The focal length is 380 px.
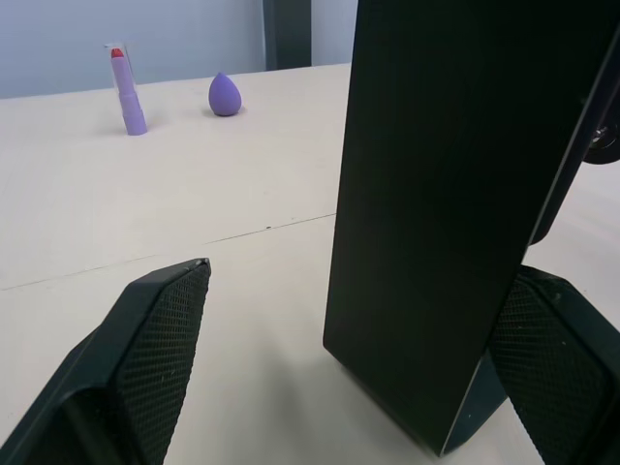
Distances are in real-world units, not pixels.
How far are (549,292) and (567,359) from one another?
14mm

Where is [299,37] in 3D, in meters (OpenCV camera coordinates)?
(-0.015, -0.375, 0.725)

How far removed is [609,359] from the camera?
59 millimetres

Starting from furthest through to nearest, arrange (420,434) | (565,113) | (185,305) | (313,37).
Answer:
(313,37) > (420,434) > (185,305) > (565,113)

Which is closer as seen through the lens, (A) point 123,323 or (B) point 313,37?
(A) point 123,323

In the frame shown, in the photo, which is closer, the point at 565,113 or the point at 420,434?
the point at 565,113

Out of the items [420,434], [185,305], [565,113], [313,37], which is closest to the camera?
[565,113]

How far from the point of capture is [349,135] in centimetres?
10.2

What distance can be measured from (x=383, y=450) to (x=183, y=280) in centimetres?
9.3

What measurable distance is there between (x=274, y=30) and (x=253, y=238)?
0.61 m

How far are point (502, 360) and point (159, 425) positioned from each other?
2.89 inches

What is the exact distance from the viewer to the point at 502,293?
3.12 inches

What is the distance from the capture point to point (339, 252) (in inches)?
4.72

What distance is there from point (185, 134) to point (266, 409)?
30.1cm

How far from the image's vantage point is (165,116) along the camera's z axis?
41.2cm

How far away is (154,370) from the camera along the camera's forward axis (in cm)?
6.8

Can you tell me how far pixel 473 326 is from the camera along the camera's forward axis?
0.09 meters

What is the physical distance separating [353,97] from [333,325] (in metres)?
0.08

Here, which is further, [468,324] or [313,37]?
[313,37]

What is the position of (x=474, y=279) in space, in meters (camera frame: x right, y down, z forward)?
(0.038, 0.011, 0.085)

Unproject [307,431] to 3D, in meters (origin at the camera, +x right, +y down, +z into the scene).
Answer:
(0.000, 0.070, 0.133)

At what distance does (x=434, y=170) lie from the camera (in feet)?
0.28

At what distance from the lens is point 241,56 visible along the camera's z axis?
763mm
